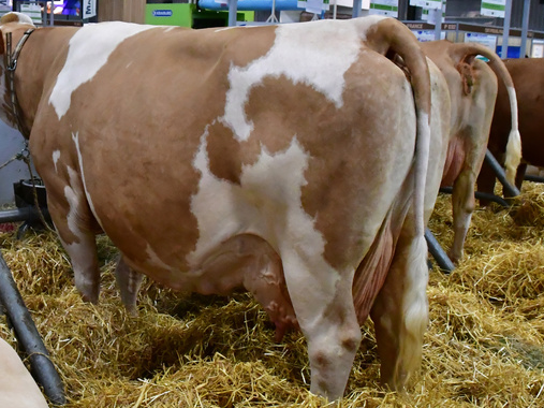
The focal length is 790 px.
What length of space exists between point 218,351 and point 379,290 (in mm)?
657

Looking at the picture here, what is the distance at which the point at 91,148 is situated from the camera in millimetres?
3086

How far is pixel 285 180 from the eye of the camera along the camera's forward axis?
259cm

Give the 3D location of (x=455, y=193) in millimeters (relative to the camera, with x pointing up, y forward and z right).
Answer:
(69, 5502, 1205)

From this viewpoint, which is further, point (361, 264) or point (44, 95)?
point (44, 95)

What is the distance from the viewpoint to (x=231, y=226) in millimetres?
2780

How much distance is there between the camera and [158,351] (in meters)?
3.08

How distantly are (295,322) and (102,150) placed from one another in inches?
38.9

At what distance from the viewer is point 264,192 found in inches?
104

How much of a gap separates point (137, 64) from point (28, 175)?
2.34 m

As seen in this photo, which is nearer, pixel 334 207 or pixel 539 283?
pixel 334 207

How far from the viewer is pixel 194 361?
288 centimetres

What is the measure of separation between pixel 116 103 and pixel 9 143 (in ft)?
7.09

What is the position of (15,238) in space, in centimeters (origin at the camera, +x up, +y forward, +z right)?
(-20, 436, -147)

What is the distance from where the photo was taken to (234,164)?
268cm

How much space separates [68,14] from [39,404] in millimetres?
21009

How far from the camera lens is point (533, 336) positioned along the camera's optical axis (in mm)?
4008

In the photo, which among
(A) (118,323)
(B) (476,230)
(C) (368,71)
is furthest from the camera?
(B) (476,230)

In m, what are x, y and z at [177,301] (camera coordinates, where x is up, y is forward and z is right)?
(-0.47, 3.80, -0.46)

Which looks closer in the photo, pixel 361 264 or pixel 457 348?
pixel 361 264

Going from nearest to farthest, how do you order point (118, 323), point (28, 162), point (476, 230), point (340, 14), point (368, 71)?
1. point (368, 71)
2. point (118, 323)
3. point (28, 162)
4. point (476, 230)
5. point (340, 14)

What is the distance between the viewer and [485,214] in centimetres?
672

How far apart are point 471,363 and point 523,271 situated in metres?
1.54
